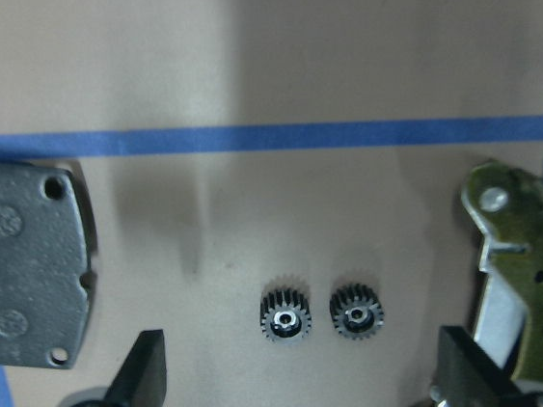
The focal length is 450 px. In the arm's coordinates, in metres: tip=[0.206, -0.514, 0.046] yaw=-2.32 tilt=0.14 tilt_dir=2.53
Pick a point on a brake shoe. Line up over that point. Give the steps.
Brake shoe: pixel (521, 273)
Where the gripper would land: (292, 296)
Error right in the image ~ 0.088 m
Error up in the image ~ 0.015 m
Image right, in the arm's axes = (cos(yaw), sin(yaw)) = (cos(-2.32), sin(-2.32)) = (-0.681, -0.732)
Image up, in the arm's axes = (-sin(yaw), cos(yaw)) = (0.732, -0.681)
Move = error right * image right + error up * image up = 0.088 * (-0.681, -0.732) + 0.015 * (0.732, -0.681) = (-0.049, -0.075) m
Target = tip + move = (0.206, -0.514) + (-0.049, -0.075) = (0.157, -0.589) m
Length of the move = sqrt((-0.049)**2 + (-0.075)**2) = 0.090 m
Lined up to begin with (within 0.02 m)? 0.090 >= 0.02, so no
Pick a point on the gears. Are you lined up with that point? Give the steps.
Gears: pixel (285, 312)
Where the gripper would land: (292, 296)
Error right in the image ~ -0.002 m
Error up in the image ~ -0.006 m
Image right, in the arm's axes = (cos(yaw), sin(yaw)) = (cos(-2.32), sin(-2.32)) = (-0.681, -0.732)
Image up, in the arm's axes = (-sin(yaw), cos(yaw)) = (0.732, -0.681)
Move = error right * image right + error up * image up = -0.002 * (-0.681, -0.732) + (-0.006) * (0.732, -0.681) = (-0.003, 0.006) m
Target = tip + move = (0.206, -0.514) + (-0.003, 0.006) = (0.203, -0.508) m
Length of the move = sqrt((-0.003)**2 + 0.006**2) = 0.007 m
Lined up (within 0.02 m)? 0.007 < 0.02, so yes
